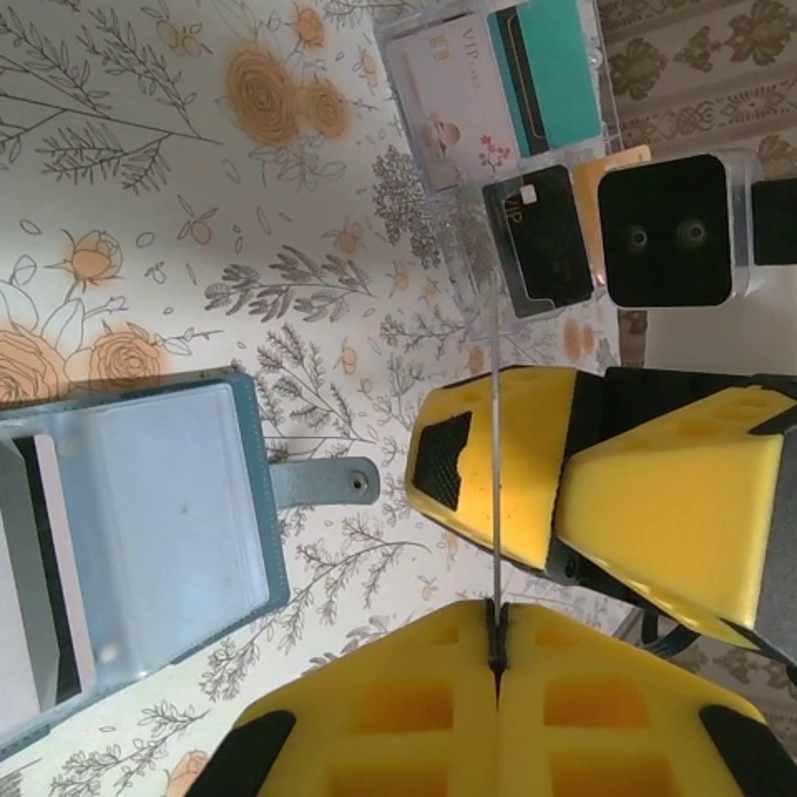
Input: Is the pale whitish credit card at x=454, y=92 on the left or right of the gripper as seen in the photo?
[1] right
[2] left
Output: 2
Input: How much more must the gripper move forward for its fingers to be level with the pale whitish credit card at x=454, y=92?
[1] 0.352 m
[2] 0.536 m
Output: 1
